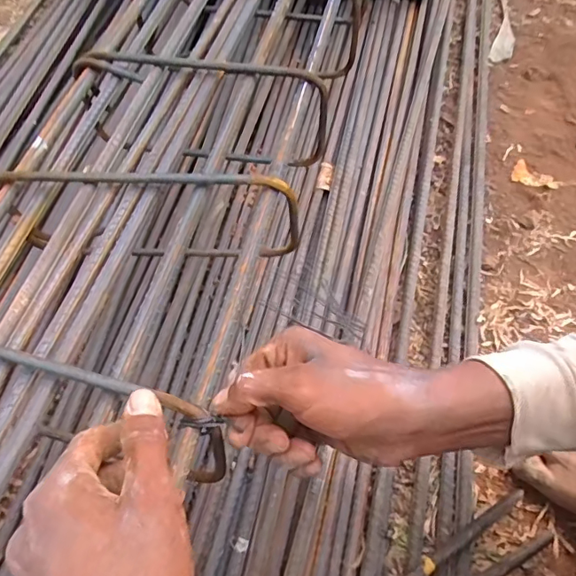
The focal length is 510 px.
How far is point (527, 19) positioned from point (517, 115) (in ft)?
0.86

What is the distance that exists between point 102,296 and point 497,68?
80.5cm

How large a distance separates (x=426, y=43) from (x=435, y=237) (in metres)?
0.39

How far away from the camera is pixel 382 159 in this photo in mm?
716

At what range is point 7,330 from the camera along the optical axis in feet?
1.09

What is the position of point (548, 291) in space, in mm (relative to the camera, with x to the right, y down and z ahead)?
(330, 5, 643)

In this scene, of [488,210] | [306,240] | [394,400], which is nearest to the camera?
[394,400]

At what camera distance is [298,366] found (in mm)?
284

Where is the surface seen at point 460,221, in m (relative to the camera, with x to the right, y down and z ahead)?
(0.231, -0.088, 0.678)

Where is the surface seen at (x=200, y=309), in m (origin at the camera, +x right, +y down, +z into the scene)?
(-0.108, 0.027, 0.625)

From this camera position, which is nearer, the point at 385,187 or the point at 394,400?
the point at 394,400

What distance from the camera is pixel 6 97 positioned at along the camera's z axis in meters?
0.71

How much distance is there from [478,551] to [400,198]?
410 mm

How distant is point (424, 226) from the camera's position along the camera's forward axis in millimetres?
689

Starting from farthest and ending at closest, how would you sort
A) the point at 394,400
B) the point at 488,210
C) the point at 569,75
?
1. the point at 569,75
2. the point at 488,210
3. the point at 394,400

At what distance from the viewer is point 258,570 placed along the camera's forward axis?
44.0cm

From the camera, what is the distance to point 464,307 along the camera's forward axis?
61.9 centimetres

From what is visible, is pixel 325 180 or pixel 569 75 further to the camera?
pixel 569 75

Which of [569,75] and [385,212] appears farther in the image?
[569,75]

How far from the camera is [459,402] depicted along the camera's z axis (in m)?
0.28

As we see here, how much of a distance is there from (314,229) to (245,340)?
177 millimetres

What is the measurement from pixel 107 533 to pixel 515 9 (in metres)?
1.10

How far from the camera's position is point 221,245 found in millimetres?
694
